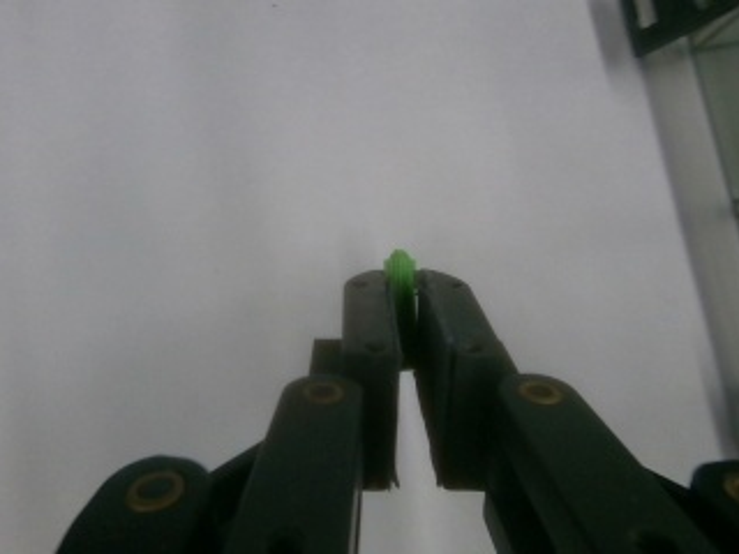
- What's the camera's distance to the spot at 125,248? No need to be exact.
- The spot at 125,248 appears at a camera distance of 13 cm.
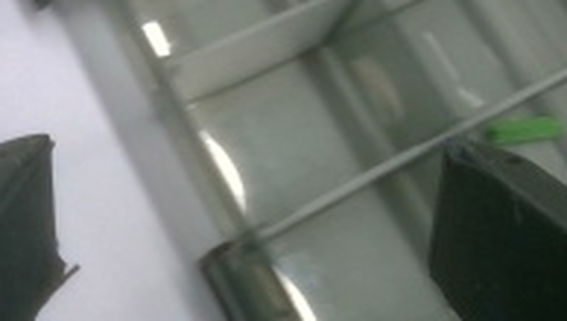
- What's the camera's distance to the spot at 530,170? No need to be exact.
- The spot at 530,170 appears at a camera distance of 9 cm.
